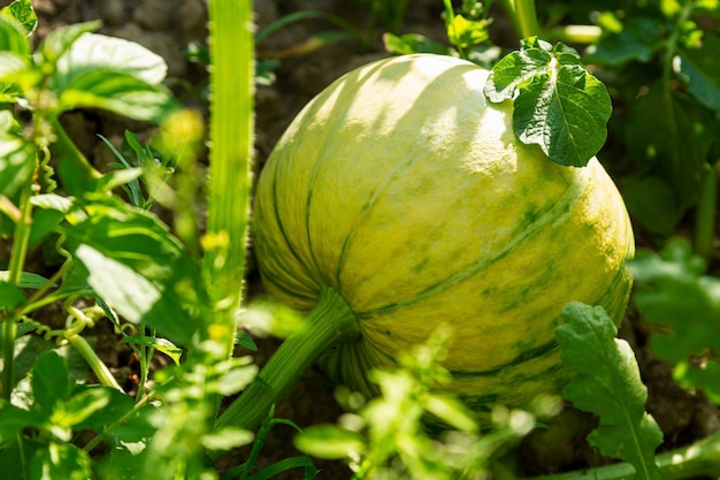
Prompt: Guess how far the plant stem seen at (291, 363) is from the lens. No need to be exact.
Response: Approximately 84 cm.

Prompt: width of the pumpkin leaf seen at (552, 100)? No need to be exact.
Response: 6 cm, roughly.

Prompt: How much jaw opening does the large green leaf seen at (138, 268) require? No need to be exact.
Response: 4 cm

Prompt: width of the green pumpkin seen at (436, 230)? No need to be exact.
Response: Around 24 cm, I'd say.

